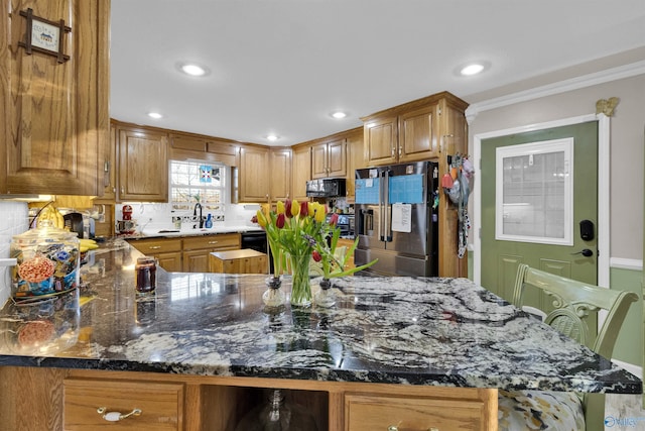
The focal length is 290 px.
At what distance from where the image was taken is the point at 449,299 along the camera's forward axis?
1.19 metres

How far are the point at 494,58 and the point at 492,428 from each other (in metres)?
2.31

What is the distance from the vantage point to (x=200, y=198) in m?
4.79

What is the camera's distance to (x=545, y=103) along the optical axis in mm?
2578

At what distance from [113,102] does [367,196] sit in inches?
113

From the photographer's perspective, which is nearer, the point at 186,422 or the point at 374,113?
the point at 186,422

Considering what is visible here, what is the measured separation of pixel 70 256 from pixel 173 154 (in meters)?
3.24

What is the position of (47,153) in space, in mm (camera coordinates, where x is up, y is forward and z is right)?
(207, 966, -926)

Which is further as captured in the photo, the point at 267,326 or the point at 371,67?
the point at 371,67

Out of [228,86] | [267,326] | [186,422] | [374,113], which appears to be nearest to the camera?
[186,422]

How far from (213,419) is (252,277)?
2.61ft

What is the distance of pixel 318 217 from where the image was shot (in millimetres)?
1047

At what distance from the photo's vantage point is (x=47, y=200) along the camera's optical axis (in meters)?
1.61

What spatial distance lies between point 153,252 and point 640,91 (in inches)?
198

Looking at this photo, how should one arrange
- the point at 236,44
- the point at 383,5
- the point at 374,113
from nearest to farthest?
the point at 383,5
the point at 236,44
the point at 374,113

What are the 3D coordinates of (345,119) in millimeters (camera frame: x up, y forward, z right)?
(1187, 3553, 281)

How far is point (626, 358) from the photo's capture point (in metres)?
2.19

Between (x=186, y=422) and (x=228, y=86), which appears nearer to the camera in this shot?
(x=186, y=422)

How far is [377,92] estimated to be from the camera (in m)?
2.69

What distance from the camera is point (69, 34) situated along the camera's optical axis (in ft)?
3.33

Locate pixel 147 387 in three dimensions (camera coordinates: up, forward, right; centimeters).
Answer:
(-43, 71, -44)

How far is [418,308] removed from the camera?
3.54ft

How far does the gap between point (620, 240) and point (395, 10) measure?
241 centimetres
